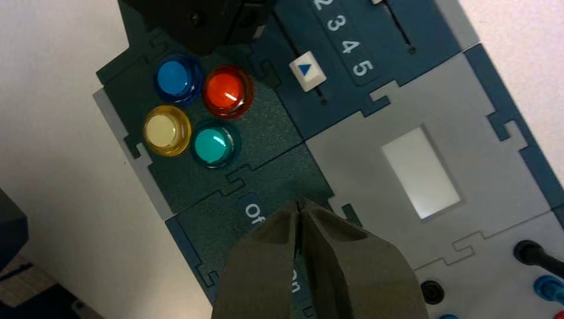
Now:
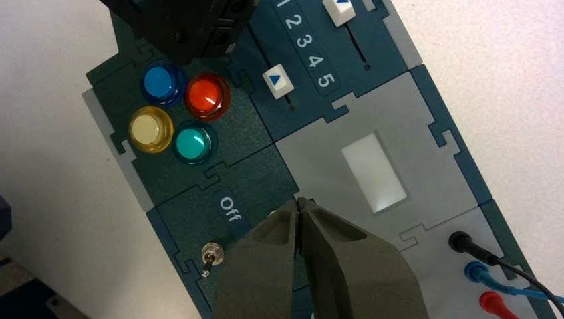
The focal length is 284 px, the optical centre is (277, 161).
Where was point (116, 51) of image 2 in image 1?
[127, 46]
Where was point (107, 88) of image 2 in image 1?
[118, 86]
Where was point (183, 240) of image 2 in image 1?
[205, 251]
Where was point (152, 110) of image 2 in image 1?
[168, 109]
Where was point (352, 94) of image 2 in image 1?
[394, 83]
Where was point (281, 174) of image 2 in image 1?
[313, 177]
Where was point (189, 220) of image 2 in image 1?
[211, 229]
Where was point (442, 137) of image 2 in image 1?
[505, 129]
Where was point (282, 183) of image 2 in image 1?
[314, 187]
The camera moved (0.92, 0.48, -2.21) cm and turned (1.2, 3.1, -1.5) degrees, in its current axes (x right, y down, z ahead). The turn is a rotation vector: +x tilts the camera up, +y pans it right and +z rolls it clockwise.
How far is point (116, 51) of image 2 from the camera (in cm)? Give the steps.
Match in image 1: (127, 46)
Lens distortion: small
Without the rotation = (127, 46) rotated by (-1.2, -3.1, 1.5) degrees = (111, 45)
Shift in y = 45 - 51 = -6 px, too small to triangulate
Depth by eye ~ 28.7 cm
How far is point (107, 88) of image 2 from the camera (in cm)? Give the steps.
Match in image 1: (118, 86)
Lens distortion: small
Without the rotation = (118, 86) rotated by (-1.2, -3.1, 1.5) degrees = (100, 86)
Shift in x = 100 - 107 = -7 px, too small to triangulate
Depth by eye ~ 20.5 cm
